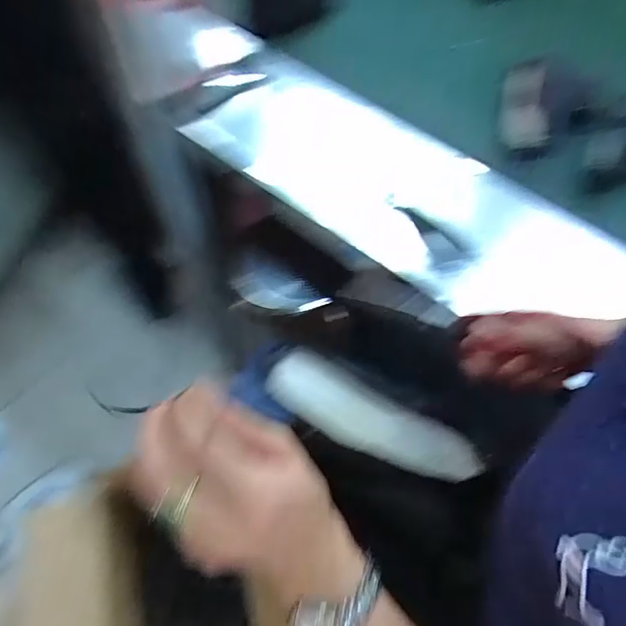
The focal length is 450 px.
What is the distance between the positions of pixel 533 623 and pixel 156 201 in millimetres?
1006

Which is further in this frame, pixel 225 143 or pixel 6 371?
pixel 6 371

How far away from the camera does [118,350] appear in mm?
1386

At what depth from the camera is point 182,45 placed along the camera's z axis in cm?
101.9

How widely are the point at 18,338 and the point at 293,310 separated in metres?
0.896

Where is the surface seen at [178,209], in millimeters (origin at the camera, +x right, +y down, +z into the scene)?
(-316, -239, 1048)

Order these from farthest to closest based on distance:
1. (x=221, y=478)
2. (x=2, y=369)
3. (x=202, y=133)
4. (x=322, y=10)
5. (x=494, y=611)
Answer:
(x=2, y=369)
(x=322, y=10)
(x=202, y=133)
(x=494, y=611)
(x=221, y=478)

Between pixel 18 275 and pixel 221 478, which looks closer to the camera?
pixel 221 478

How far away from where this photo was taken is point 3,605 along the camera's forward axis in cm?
130.6

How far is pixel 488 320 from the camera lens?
36.7 centimetres

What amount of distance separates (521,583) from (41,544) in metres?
1.557

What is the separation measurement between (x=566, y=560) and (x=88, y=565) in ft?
5.456

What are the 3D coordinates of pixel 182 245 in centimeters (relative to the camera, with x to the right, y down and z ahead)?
(-34.4, -17.5, 117.1)

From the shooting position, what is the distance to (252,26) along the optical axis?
1.186 m

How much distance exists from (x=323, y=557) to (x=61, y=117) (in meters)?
0.926

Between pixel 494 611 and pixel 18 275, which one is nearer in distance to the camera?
pixel 494 611

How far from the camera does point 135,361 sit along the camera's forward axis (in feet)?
4.658

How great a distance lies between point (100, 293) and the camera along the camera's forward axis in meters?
1.289

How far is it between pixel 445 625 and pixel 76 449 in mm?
1346

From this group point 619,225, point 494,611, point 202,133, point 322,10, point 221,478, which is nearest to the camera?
point 221,478

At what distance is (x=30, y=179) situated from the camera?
3.563ft

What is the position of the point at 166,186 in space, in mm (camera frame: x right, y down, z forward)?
(-319, -275, 977)

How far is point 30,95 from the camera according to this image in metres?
0.814
